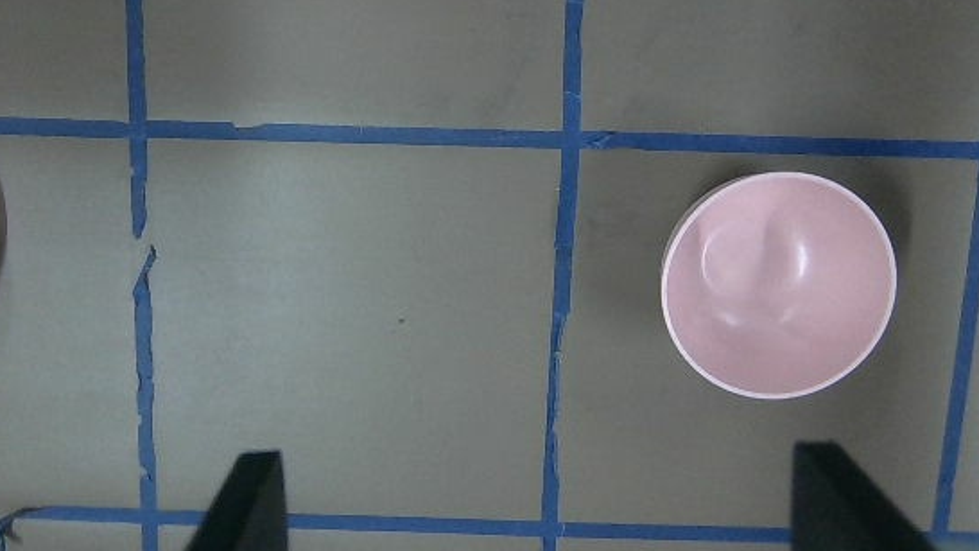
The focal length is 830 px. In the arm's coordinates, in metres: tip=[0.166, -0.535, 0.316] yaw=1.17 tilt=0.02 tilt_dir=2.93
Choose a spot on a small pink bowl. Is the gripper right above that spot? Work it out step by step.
Small pink bowl: pixel (777, 284)
Spot straight below the gripper: (499, 219)
Gap right in the picture ≈ 0.157 m
Gap up in the picture ≈ -0.041 m
Picture right, in the arm's axes = (cos(yaw), sin(yaw)) = (cos(1.17), sin(1.17)) = (0.390, 0.921)
Picture up, in the arm's axes = (-sin(yaw), cos(yaw)) = (-0.921, 0.390)
Move = gap right × picture right + gap up × picture up = 0.157 × (0.390, 0.921) + (-0.041) × (-0.921, 0.390) = (0.099, 0.129) m
Target = tip + move = (0.166, -0.535) + (0.099, 0.129) = (0.265, -0.406) m
Length of the move = √(0.099² + 0.129²) = 0.163 m
Lined up (within 0.02 m)? 0.163 ≥ 0.02, so no
